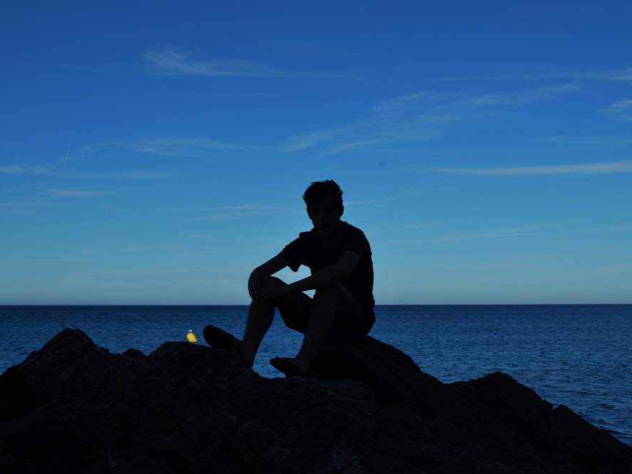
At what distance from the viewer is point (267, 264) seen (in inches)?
305

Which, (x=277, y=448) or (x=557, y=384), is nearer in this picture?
(x=277, y=448)

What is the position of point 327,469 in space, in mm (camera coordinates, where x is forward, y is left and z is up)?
(5184, -91, -1813)

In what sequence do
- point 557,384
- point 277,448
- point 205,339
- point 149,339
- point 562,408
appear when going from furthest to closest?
point 149,339 > point 557,384 > point 562,408 > point 205,339 > point 277,448

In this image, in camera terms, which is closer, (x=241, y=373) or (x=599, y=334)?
(x=241, y=373)

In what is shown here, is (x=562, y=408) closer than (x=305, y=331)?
No

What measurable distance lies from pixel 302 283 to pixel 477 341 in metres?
62.1

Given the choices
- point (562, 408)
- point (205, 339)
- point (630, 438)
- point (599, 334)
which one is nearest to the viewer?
point (205, 339)

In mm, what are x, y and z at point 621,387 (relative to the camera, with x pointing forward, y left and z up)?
(30794, -14117, -6938)

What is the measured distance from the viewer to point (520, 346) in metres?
59.7

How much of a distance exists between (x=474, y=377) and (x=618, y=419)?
11.6 m

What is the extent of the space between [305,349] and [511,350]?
50.3 m

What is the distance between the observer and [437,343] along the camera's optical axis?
206 feet

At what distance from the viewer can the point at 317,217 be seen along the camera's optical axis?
7.82 meters

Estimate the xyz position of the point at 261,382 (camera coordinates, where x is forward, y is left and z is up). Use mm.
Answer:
(6231, 509, -1363)

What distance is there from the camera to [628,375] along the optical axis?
35595 mm

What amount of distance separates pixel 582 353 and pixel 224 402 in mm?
49790

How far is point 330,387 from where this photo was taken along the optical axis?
22.4ft

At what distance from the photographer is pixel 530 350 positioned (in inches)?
2151

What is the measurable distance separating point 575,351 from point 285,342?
87.1 ft

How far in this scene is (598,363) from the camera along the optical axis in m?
42.4

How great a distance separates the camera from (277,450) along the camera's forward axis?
215 inches

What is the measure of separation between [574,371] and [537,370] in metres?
2.02
